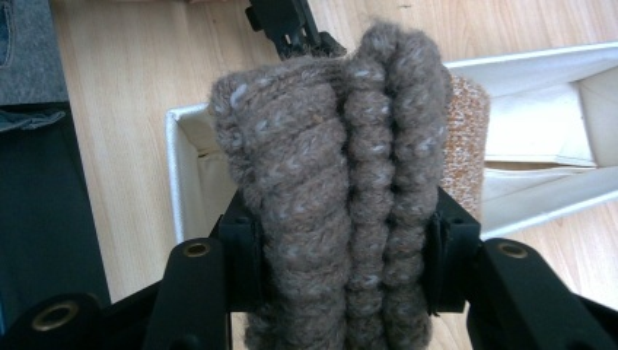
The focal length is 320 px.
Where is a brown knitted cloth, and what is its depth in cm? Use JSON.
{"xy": [331, 130], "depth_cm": 7.2}
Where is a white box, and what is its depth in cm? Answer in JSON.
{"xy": [507, 82], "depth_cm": 25.8}
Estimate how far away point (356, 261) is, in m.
0.078
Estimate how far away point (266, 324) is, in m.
0.079
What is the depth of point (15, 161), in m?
0.273
